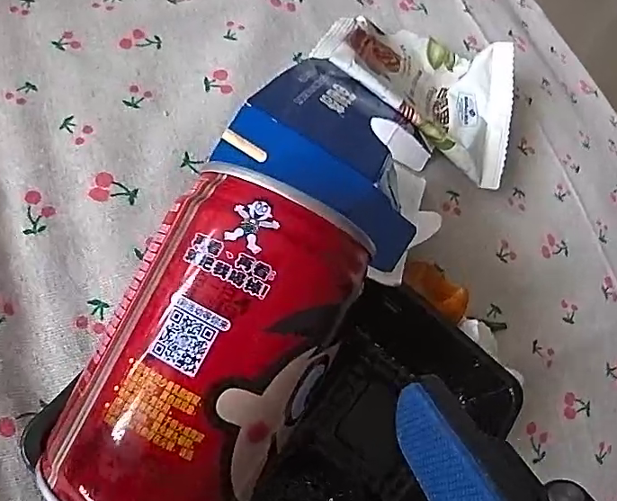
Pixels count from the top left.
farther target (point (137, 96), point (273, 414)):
point (137, 96)
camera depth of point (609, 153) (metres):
0.308
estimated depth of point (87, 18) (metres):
0.216
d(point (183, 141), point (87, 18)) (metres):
0.078
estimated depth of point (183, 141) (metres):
0.208
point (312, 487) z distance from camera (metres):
0.169
